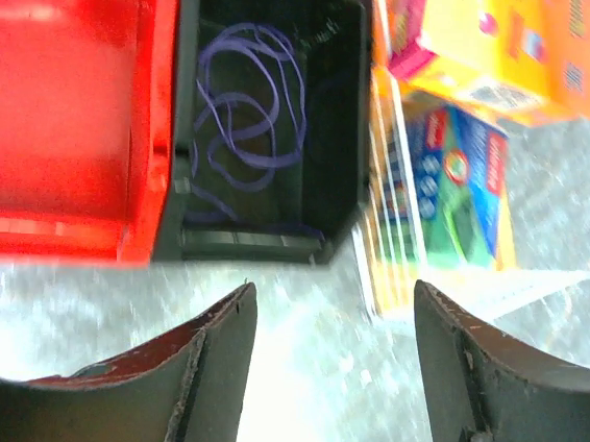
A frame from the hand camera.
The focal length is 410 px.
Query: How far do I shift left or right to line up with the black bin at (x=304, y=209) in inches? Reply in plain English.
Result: 0.9 in left, roughly.
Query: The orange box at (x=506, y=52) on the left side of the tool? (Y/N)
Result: N
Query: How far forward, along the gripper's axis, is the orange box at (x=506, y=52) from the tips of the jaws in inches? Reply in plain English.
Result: Roughly 6.2 in ahead of the tips.
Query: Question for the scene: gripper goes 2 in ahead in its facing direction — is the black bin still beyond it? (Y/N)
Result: Y
